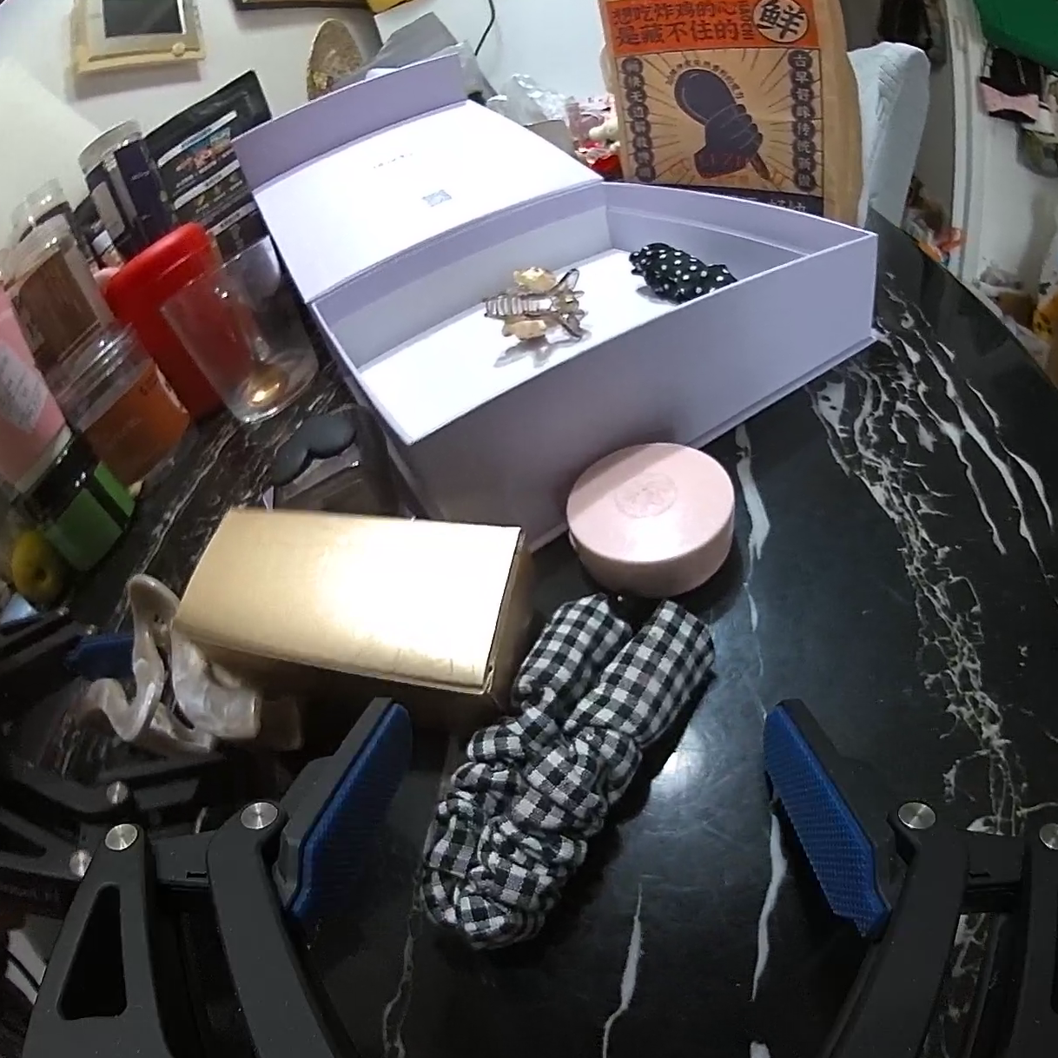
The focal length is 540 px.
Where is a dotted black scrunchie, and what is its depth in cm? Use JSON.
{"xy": [682, 273], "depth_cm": 25.3}
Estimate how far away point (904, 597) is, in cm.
13.9
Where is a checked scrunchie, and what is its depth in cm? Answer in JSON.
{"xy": [573, 746], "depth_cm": 11.2}
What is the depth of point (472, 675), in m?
0.11
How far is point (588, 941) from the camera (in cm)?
10.0
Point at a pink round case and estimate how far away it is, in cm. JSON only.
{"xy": [651, 516], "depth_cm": 14.9}
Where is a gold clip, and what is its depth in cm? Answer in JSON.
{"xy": [538, 307], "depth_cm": 25.6}
